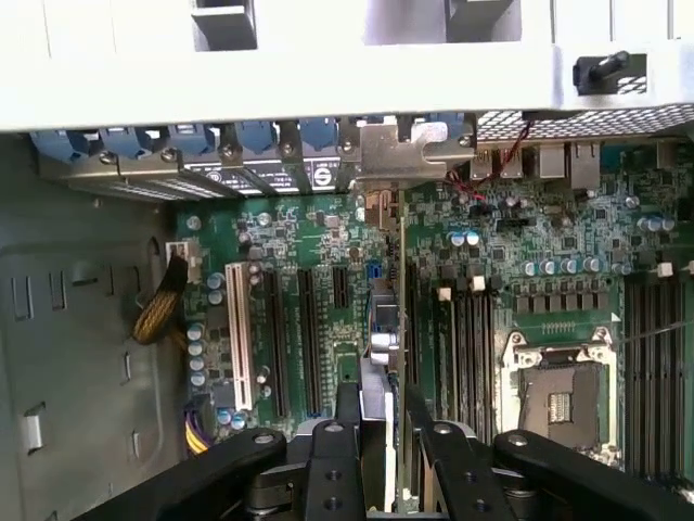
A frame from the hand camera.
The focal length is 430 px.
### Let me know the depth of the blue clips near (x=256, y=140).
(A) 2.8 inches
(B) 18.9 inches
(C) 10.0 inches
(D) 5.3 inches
D

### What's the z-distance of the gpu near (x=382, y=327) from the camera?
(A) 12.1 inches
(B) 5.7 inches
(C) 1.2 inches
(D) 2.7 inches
B

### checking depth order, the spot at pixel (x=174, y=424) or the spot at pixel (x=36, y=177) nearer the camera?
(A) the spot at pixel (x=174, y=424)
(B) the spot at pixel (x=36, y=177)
B

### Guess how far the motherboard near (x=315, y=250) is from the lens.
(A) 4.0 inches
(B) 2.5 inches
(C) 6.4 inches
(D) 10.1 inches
D

